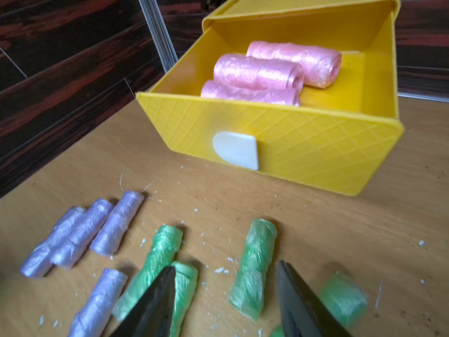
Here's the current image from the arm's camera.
1. Would the purple roll located at 105,245 have to move rightward in the picture to reach its centre?
1) yes
2) no
1)
2. Someone meant to say 'the left one' of the green plastic roll located at 247,288 and the purple roll located at 105,245, as the camera sees them, but said 'the right one' by mistake. Which did they intend, the purple roll located at 105,245 or the green plastic roll located at 247,288?
1) the green plastic roll
2) the purple roll
2)
